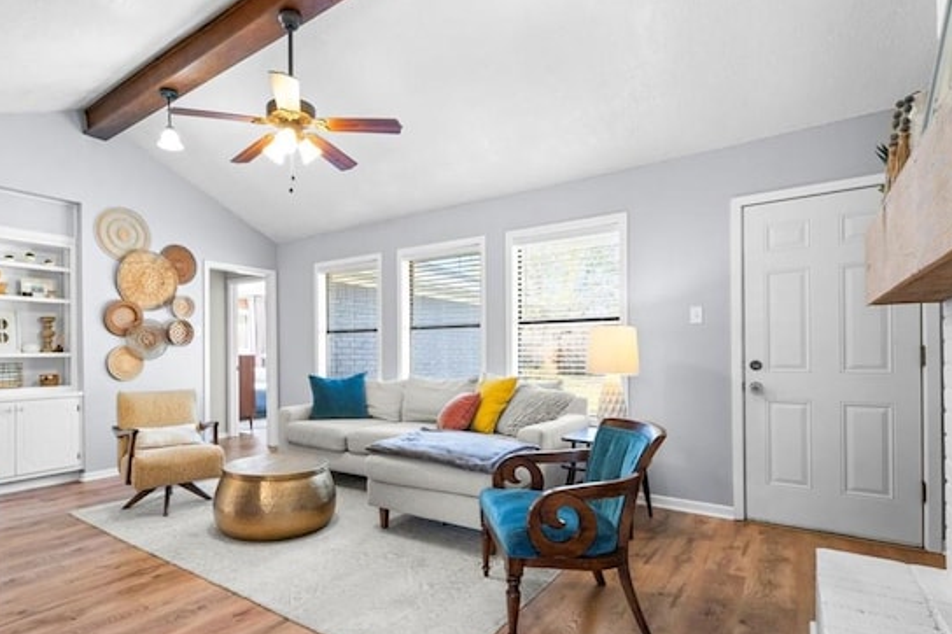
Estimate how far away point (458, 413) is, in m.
4.012
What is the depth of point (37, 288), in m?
4.629
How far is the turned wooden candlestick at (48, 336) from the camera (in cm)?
467.6
